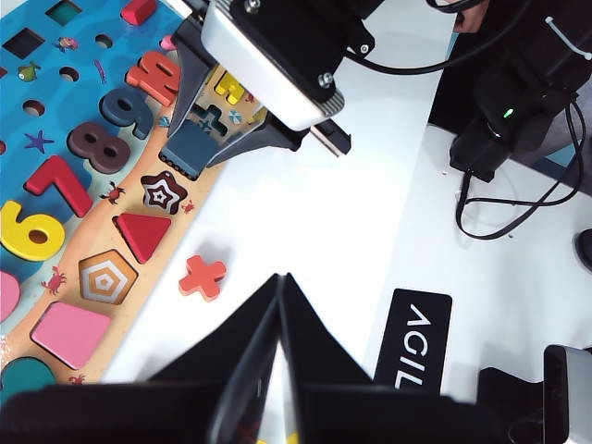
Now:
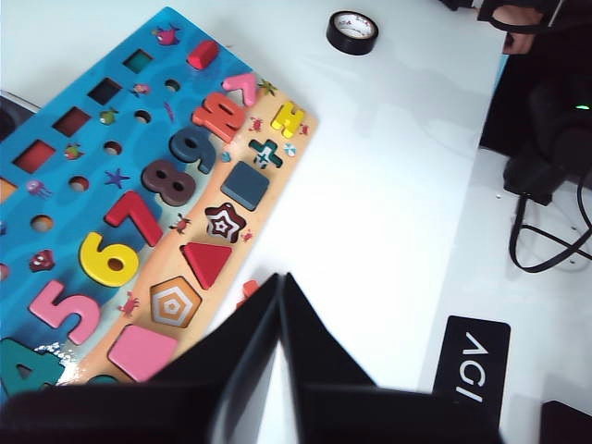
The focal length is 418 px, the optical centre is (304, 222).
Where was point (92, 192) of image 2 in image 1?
[10, 157]
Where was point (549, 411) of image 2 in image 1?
[486, 376]
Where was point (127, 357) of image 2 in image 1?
[53, 337]
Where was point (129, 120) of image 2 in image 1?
[52, 77]
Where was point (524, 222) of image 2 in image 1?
[470, 196]
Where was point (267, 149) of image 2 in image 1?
[211, 115]
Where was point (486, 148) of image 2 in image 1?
[434, 125]
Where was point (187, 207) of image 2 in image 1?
[120, 175]
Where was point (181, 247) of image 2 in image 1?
[114, 218]
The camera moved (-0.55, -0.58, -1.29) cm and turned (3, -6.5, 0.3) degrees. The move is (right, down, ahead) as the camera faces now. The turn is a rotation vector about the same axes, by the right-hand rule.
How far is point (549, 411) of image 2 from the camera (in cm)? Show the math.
In image 1: (486, 376)
Lens distortion: small
Without the rotation = (486, 376) rotated by (-3, 6.5, -0.3) degrees = (551, 410)
Parallax in x = 551 − 549 = 2 px, too small to triangulate
Estimated depth ≈ 42.4 cm
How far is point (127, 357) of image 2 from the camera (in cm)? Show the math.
In image 1: (53, 337)
Lens distortion: small
Without the rotation = (53, 337) rotated by (-3, 6.5, -0.3) degrees = (111, 355)
Parallax in x = 111 − 127 = -16 px
Pixels from centre = 111 − 304 = -193 px
Depth = (focal length × move right − pixels from centre × move ahead) / parallax = (418 × (-0.55) − (-193) × (-1.29)) / (-16) = (-229.9 − 248.97) / (-16) = -478.87 / (-16) = 29.9 cm
